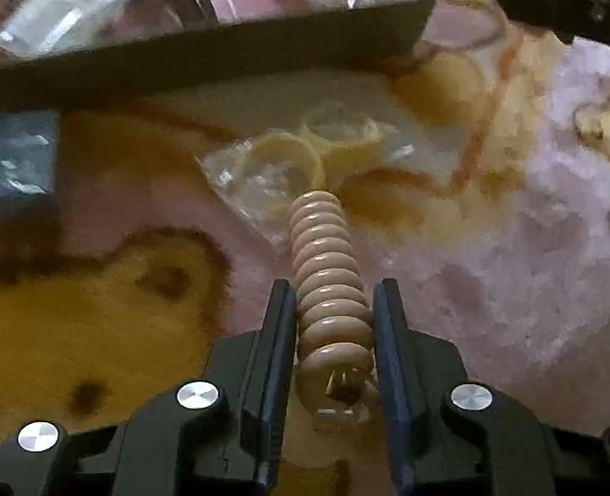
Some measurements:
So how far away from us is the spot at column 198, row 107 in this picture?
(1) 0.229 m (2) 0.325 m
(1)
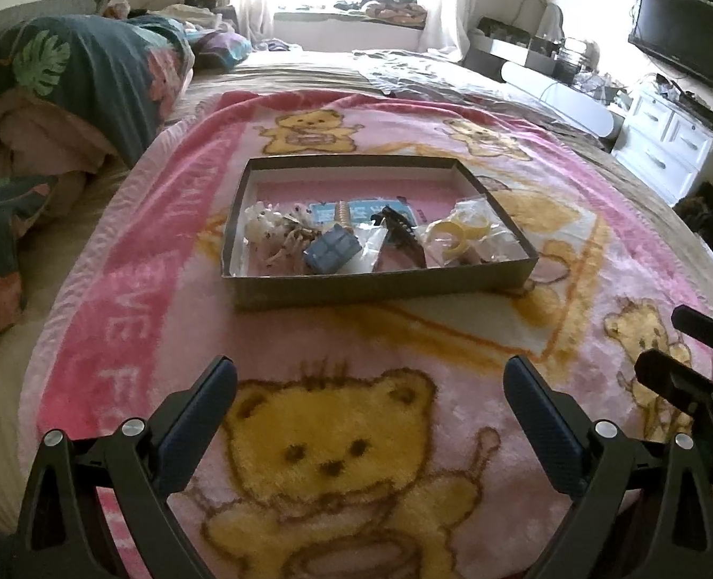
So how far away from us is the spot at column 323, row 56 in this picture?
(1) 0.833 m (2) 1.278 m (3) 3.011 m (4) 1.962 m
(2)
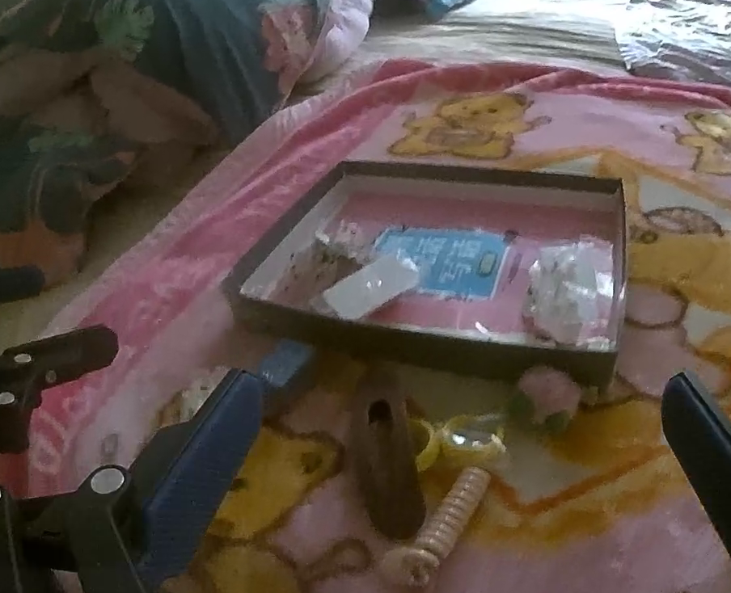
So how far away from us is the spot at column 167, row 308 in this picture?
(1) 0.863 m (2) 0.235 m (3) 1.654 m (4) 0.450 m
(4)
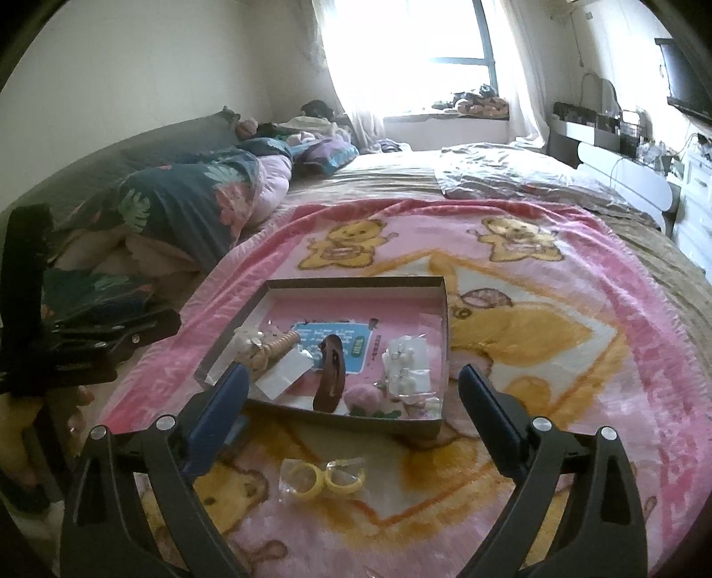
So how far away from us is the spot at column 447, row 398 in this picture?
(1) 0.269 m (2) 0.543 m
(1)
